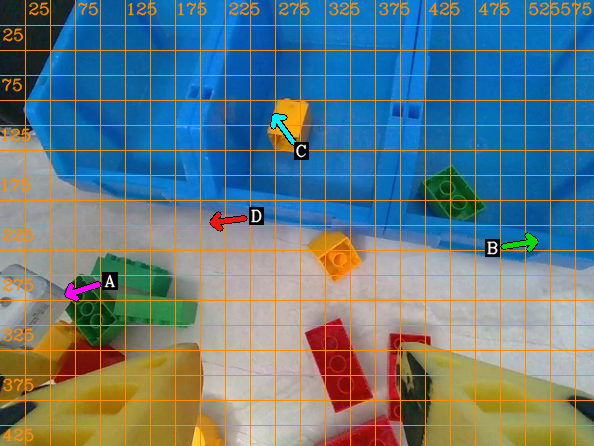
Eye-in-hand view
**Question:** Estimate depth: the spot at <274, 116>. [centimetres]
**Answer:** 35.2 cm

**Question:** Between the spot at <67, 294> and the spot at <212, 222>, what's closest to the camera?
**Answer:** The spot at <67, 294>

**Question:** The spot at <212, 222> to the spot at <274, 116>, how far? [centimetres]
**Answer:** 12.1 cm

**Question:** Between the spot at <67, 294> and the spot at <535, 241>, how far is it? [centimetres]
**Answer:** 32.5 cm

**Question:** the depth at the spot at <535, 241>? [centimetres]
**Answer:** 26.0 cm

